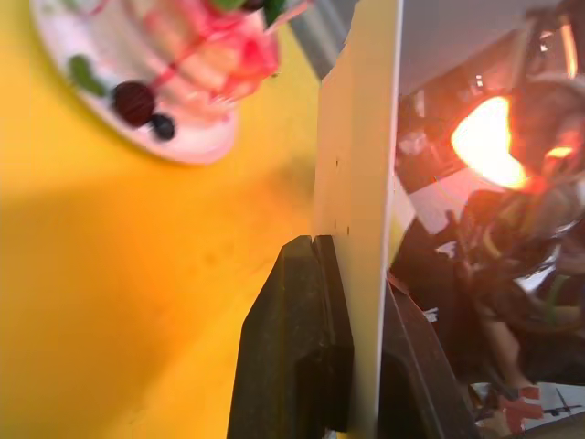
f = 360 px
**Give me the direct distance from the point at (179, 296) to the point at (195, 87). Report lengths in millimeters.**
It's about 102 mm.

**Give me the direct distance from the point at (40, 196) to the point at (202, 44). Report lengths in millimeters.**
It's about 93 mm.

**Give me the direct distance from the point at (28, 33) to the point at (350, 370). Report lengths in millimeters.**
It's about 192 mm.

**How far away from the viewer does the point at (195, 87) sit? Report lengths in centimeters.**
Estimated at 17.9 cm.

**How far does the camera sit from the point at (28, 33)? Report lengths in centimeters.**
15.6 cm from the camera.

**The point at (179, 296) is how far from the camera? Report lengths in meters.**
Close to 0.163 m.

